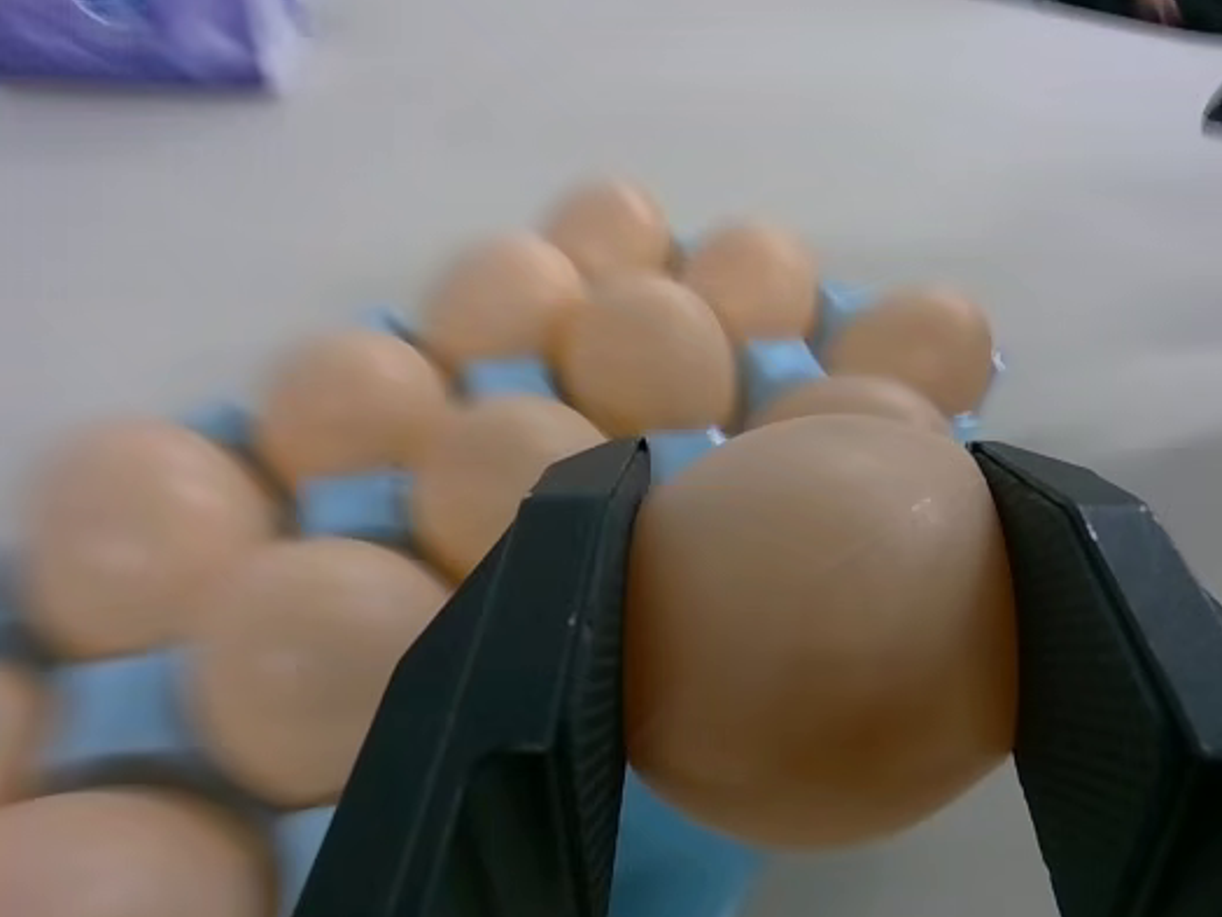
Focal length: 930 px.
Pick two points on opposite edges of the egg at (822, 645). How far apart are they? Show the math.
True span ~ 4.1 cm
Endpoints: (822, 414), (822, 848)
Span in pixels = 848 - 414 = 434 px
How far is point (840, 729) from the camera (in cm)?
7.8
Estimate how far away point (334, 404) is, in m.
0.176
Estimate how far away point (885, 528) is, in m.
0.083
